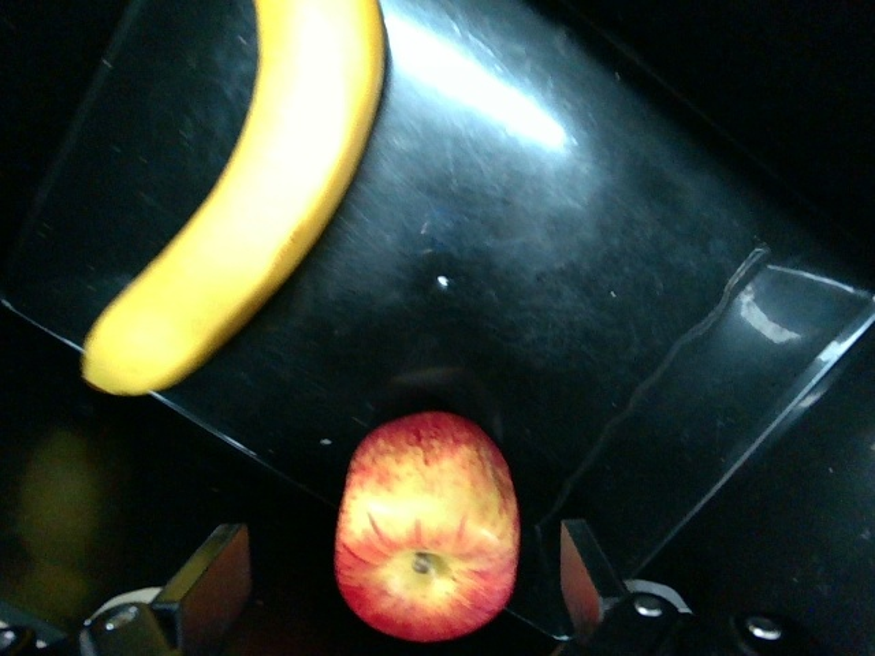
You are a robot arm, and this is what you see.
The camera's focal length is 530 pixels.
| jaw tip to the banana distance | 11.5 centimetres |
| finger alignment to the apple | 0.6 centimetres to the right, 0.5 centimetres down |
